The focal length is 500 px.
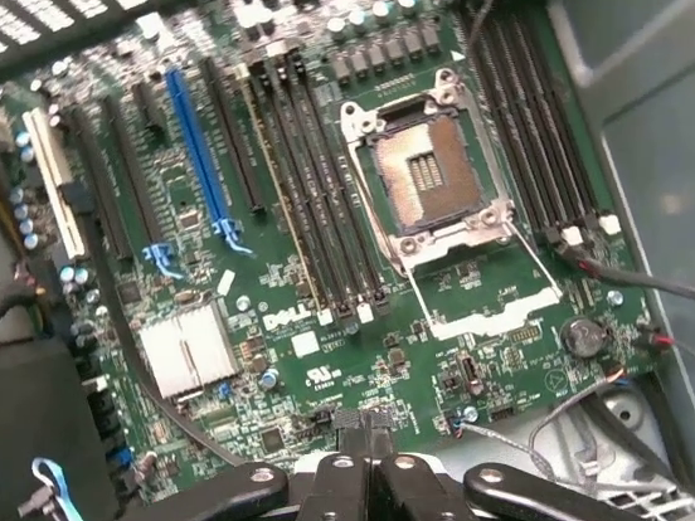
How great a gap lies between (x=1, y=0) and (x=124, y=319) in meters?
0.173

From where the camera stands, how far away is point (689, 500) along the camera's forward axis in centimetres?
25.9

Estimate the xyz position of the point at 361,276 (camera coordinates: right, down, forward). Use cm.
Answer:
(0.8, 0.9, 27.9)

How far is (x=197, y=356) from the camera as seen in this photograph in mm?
273

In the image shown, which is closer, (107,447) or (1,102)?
(107,447)

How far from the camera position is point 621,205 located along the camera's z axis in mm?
273

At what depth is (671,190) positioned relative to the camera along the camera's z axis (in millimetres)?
232

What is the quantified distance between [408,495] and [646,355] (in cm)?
23.8

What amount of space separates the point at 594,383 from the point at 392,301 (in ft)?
0.374

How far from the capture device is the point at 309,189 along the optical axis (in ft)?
0.921

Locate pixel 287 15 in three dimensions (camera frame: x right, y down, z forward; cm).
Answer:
(-3.4, -14.0, 28.6)

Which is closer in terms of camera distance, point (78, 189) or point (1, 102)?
point (78, 189)

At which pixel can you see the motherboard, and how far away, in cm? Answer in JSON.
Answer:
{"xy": [311, 345], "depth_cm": 28.0}

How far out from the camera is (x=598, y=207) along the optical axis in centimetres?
27.3

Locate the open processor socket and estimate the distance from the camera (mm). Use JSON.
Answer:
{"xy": [428, 180], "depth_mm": 279}

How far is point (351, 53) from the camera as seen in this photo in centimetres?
28.3

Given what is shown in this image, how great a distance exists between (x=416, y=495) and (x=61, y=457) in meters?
0.202

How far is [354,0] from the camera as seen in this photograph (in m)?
0.285
